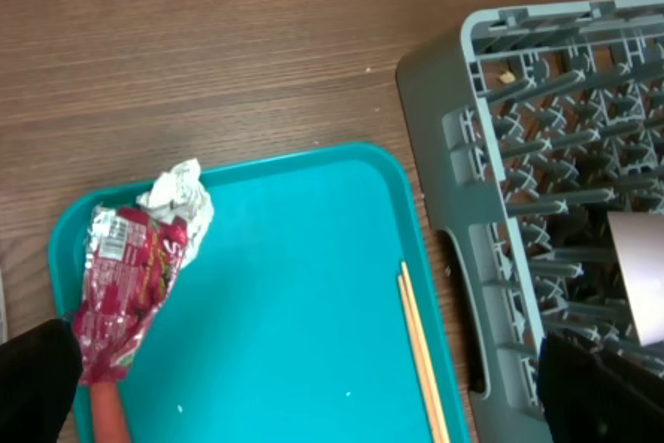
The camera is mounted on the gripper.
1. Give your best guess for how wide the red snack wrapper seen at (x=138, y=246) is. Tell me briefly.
About 6 centimetres.
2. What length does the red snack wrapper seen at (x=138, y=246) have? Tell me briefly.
Around 12 centimetres, longest side.
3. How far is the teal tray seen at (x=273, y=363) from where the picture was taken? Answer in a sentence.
The depth is 41 centimetres.
